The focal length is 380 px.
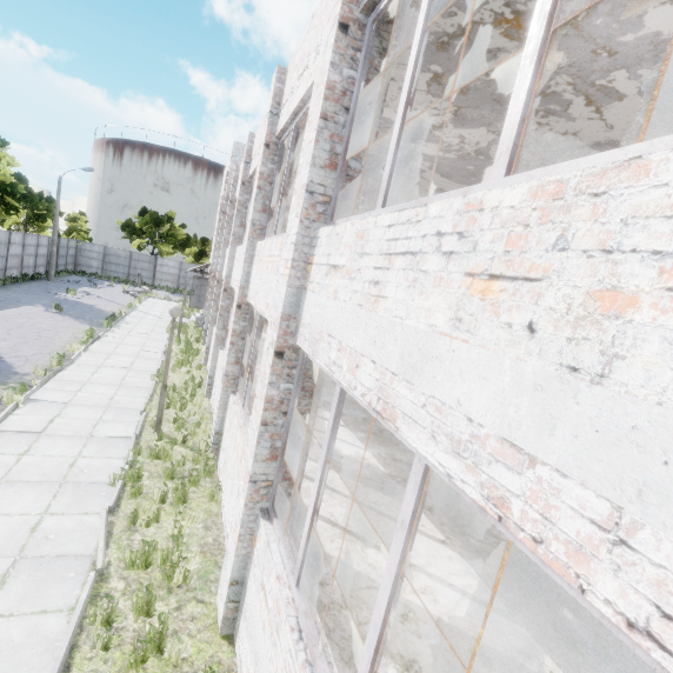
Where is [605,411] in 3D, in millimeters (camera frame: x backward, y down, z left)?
(-1158, 225, -801)

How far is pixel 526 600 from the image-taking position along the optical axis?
521cm

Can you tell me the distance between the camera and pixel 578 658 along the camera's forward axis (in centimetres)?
446

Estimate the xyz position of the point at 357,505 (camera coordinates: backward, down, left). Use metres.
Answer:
(-6.54, 2.96, -0.35)

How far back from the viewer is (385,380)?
2351 mm

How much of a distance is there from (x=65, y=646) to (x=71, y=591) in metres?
0.97

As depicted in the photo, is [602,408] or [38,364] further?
[38,364]

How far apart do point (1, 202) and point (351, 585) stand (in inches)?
1445

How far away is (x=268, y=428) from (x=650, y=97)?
6271mm

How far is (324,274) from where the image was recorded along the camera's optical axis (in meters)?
3.74

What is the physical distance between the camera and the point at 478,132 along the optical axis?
6716 millimetres

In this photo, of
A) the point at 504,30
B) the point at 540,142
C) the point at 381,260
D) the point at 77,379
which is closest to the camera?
the point at 381,260

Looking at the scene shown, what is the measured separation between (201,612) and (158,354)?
46.1ft

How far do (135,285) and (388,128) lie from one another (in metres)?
42.9

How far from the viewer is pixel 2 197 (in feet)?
88.0

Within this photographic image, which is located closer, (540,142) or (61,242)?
(540,142)

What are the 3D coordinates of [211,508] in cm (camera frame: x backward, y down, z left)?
(-737, 346, 253)

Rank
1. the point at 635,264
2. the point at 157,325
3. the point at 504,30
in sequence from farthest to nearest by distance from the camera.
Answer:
the point at 157,325 → the point at 504,30 → the point at 635,264

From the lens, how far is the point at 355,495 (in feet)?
22.4

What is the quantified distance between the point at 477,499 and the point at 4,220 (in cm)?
3834

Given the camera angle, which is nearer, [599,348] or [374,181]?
[599,348]

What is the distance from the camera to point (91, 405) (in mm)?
10628

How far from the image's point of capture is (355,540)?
5.60 metres
